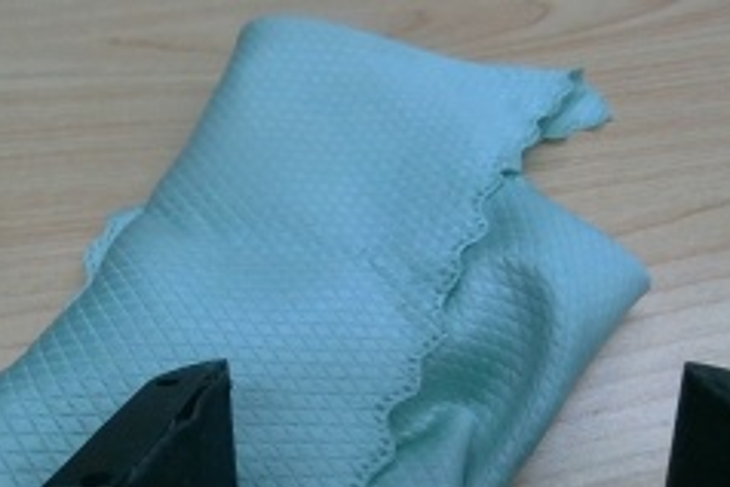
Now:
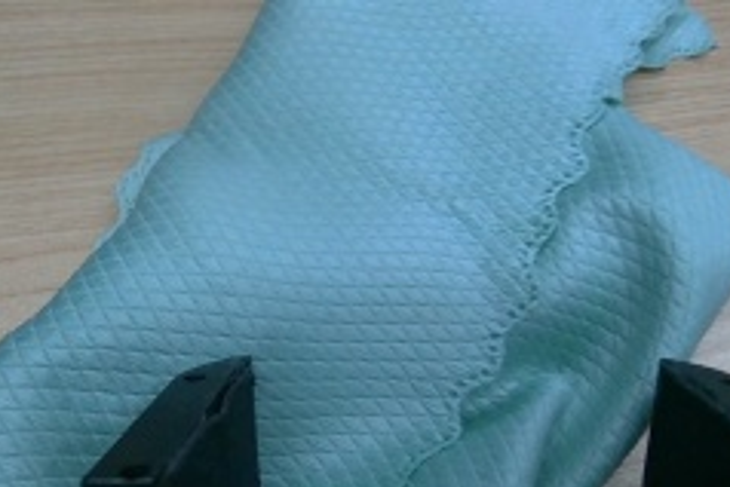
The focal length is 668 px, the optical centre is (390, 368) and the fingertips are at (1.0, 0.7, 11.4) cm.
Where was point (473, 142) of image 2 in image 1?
[391, 209]
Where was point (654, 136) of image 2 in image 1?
[544, 202]
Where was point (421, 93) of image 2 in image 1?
[347, 169]
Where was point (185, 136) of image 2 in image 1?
[144, 211]
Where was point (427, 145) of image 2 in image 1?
[352, 213]
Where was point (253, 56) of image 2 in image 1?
[202, 143]
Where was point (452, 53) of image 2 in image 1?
[374, 134]
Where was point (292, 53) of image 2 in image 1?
[235, 138]
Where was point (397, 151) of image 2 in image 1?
[325, 219]
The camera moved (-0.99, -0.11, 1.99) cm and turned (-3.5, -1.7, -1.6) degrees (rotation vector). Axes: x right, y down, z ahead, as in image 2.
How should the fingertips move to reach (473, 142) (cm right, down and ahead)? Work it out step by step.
Match in image 1: (391, 209)
Lens distortion: small
With the camera's turn undone = (391, 209) rotated by (3.5, 1.7, 1.6) degrees = (416, 165)
Shift in x = 416 − 473 = -57 px
Pixels from centre = 416 − 390 = 26 px
Depth = (focal length × move right − pixels from centre × move ahead) ÷ shift = (668 × (-0.99) − 26 × 1.99) ÷ (-57) = (-661.32 − 51.74) ÷ (-57) = -713.06 ÷ (-57) = 12.5 cm
Right of the camera = (x − centre x) × depth ÷ focal length = (473 − 390) × 12.5 ÷ 668 = 1.6 cm
Down from the camera = (y − centre y) × depth ÷ focal length = (142 − 368) × 12.5 ÷ 668 = -4.2 cm
From the fingertips = (right, down, depth) − fingertips = (1.6, -4.2, 12.5) − (1.0, 0.7, 11.4) = (0.6, -4.9, 1.1) cm
Between the fingers? no
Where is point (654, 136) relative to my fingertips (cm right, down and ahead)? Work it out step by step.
Match in image 1: (544, 202)
Lens distortion: small
With the camera's turn undone = (544, 202) rotated by (3.5, 1.7, 1.6) degrees = (573, 161)
Shift in x = 573 − 654 = -81 px
Pixels from centre = 573 − 390 = 183 px
Depth = (focal length × move right − pixels from centre × move ahead) ÷ shift = (668 × (-0.99) − 183 × 1.99) ÷ (-81) = (-661.32 − 364.17) ÷ (-81) = -1025.49 ÷ (-81) = 12.7 cm
Right of the camera = (x − centre x) × depth ÷ focal length = (654 − 390) × 12.7 ÷ 668 = 5.0 cm
Down from the camera = (y − centre y) × depth ÷ focal length = (136 − 368) × 12.7 ÷ 668 = -4.4 cm
From the fingertips = (right, down, depth) − fingertips = (5.0, -4.4, 12.7) − (1.0, 0.7, 11.4) = (4.0, -5.1, 1.3) cm
Between the fingers? no
